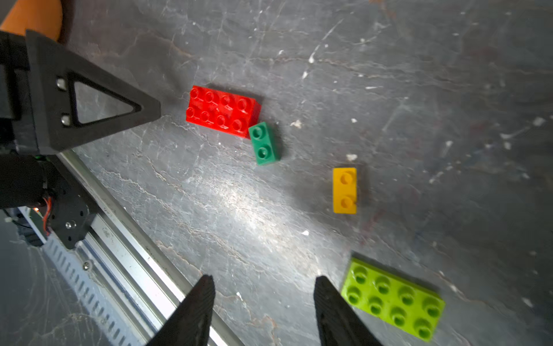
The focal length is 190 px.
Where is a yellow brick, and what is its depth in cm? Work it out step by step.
Position in the image: (344, 176)
Edge pixels: (333, 190), (356, 190)
Apparent size = 356 − 333 = 23 px
Actual size ≈ 1.6 cm
Distance from the camera = focal length × actual size / apparent size = 190 × 1.6 / 23 = 13.2 cm
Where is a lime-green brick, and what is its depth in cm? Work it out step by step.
Position in the image: (404, 304)
Edge pixels: (382, 319), (400, 278)
Apparent size = √((400 − 382)² + (319 − 278)²) = 45 px
Actual size ≈ 3.3 cm
Distance from the camera = focal length × actual size / apparent size = 190 × 3.3 / 45 = 13.9 cm
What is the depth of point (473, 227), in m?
0.137
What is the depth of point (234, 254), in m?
0.193
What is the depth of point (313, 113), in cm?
16.6
